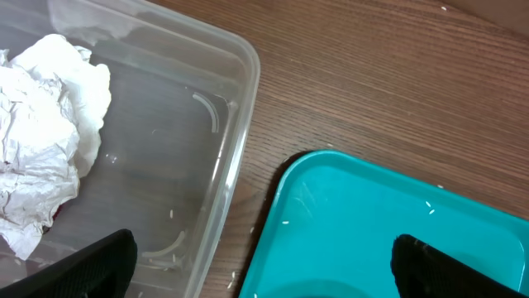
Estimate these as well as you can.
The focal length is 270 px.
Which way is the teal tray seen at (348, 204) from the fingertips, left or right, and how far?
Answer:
3.2in right
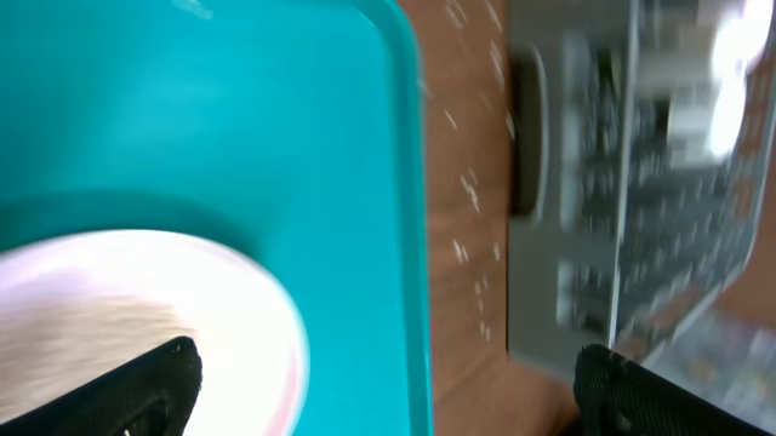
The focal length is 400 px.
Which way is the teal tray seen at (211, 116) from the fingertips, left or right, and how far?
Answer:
3.8in left
